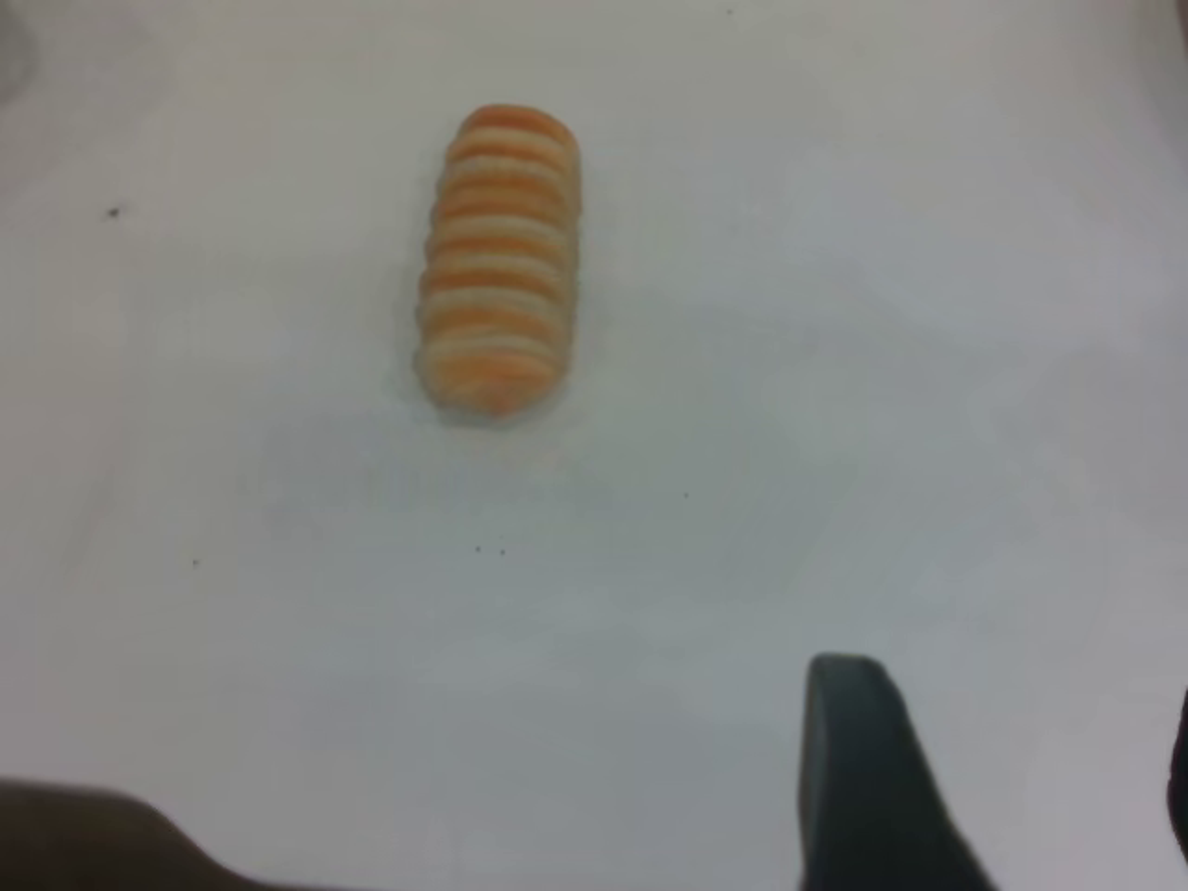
(1) Wider than 6 inches? I mean the bread @ (502, 249).
1) No
2) Yes
Solution: 1) No
(2) What depth does the camera see the bread @ (502, 249) at?
1) 10.1 inches
2) 18.3 inches
Solution: 2) 18.3 inches
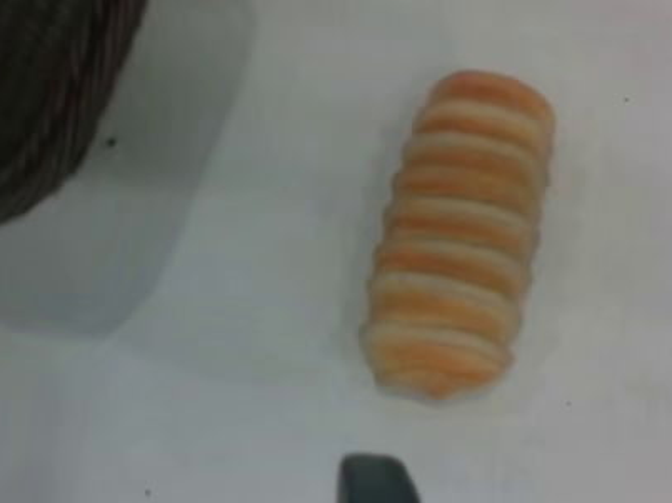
(3) What depth does the camera see the bread @ (452, 262) at?
1) 24.9 inches
2) 16.5 inches
3) 10.9 inches
4) 37.7 inches
Solution: 2) 16.5 inches
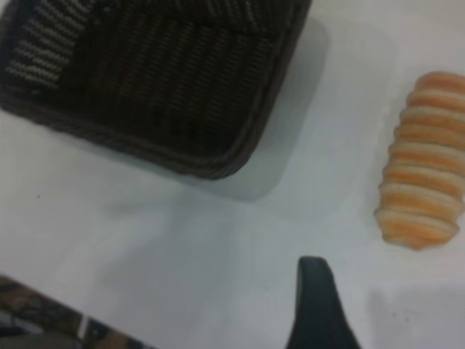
(4) What depth does the camera see the basket @ (170, 83) at?
1) 6.4 inches
2) 18.6 inches
3) 10.9 inches
4) 31.7 inches
Solution: 2) 18.6 inches
